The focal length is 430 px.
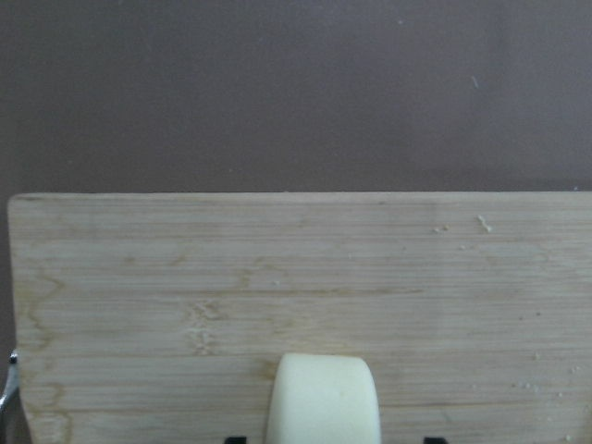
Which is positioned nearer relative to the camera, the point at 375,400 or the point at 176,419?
the point at 375,400

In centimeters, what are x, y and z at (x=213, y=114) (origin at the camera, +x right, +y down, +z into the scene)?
(-3.5, -4.5, 18.0)

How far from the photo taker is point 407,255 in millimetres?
171

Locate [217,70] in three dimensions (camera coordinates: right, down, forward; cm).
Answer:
(-3.3, -6.3, 17.8)

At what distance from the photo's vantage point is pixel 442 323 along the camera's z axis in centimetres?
17.3

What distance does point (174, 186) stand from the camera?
0.593 feet

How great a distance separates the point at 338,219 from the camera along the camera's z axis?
16.8 cm

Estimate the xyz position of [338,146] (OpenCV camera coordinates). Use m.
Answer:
(0.017, -0.032, 0.183)

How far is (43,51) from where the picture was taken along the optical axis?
0.175 metres

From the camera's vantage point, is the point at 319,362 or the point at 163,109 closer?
the point at 319,362

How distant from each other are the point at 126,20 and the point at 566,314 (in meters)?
0.218

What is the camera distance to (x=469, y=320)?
0.174 meters

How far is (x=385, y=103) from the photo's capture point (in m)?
0.182

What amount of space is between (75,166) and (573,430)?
237 mm

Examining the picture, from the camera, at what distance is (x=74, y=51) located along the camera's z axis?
17.5 cm

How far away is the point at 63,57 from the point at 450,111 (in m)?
0.164

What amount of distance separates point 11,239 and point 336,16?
0.156 m

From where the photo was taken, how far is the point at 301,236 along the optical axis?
0.550 ft

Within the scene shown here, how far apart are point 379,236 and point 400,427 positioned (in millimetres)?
80

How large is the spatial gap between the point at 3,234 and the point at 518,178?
22.1cm
